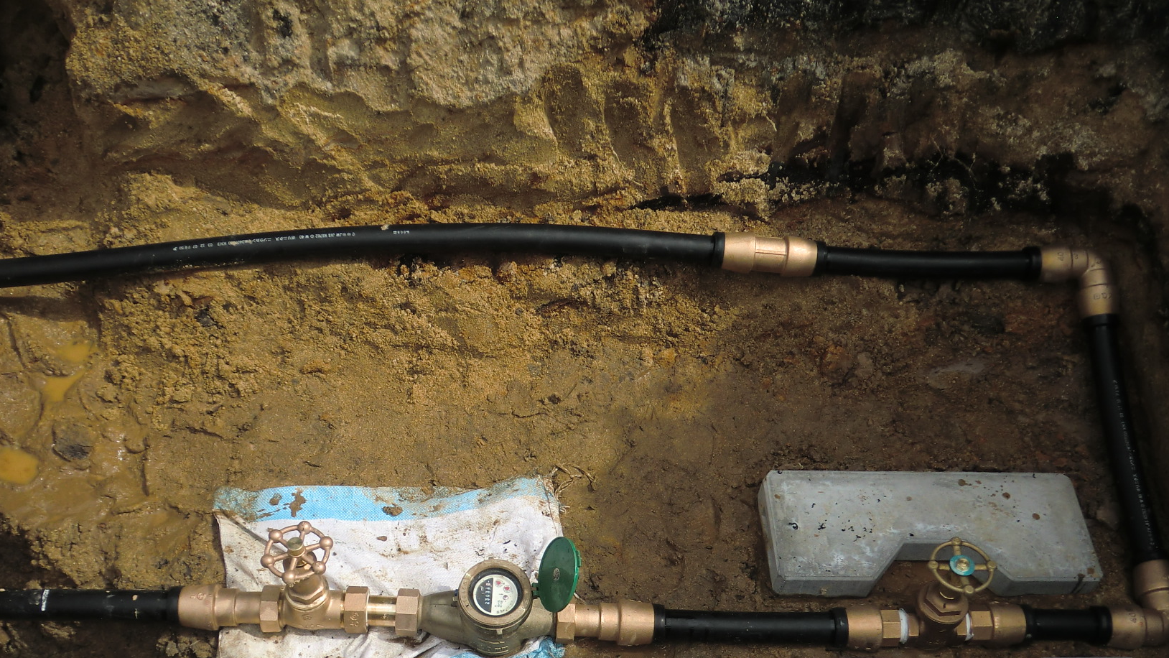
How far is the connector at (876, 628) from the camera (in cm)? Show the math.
Edges: (847, 628), (916, 628)
Real span ≈ 10.5 cm
Apparent span = 916 - 847 = 69 px
Focal length ≈ 1100 px
Depth = focal length * real span / apparent span = 1100 * 10.5 / 69 = 167.4 cm
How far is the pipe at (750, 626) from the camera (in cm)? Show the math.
Edges: (654, 623), (847, 628)
Real span ≈ 29.4 cm
Apparent span = sqrt((847 - 654)^2 + (628 - 623)^2) = 193 px
Depth = focal length * real span / apparent span = 1100 * 29.4 / 193 = 167.6 cm
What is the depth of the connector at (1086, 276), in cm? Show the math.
Edges: (1039, 278), (1110, 278)
Real span ≈ 13.0 cm
Apparent span = 1110 - 1039 = 71 px
Depth = focal length * real span / apparent span = 1100 * 13.0 / 71 = 201.4 cm
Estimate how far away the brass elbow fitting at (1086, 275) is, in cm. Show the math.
Edges: (1039, 279), (1111, 279)
Real span ≈ 13.1 cm
Apparent span = 1111 - 1039 = 72 px
Depth = focal length * real span / apparent span = 1100 * 13.1 / 72 = 200.1 cm
